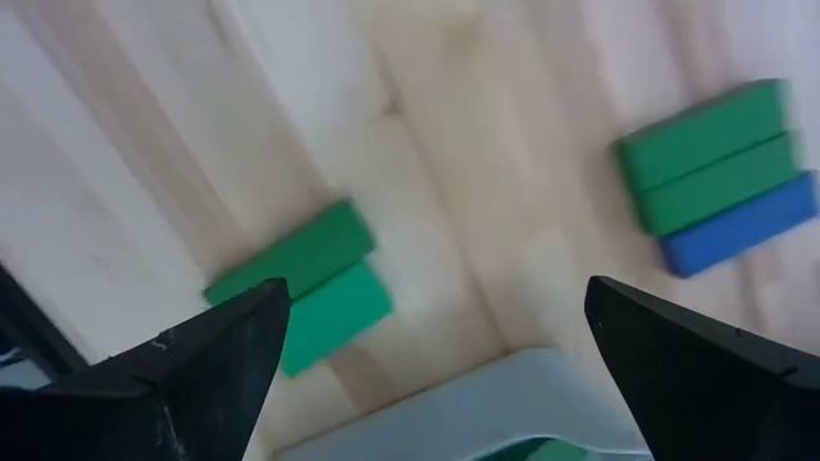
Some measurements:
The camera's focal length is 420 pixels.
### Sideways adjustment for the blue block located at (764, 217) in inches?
Estimate: 6.2 inches right.

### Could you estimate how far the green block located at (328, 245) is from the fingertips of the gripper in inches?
Close to 3.3 inches.

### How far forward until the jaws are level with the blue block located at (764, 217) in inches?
Looks like 3.5 inches.

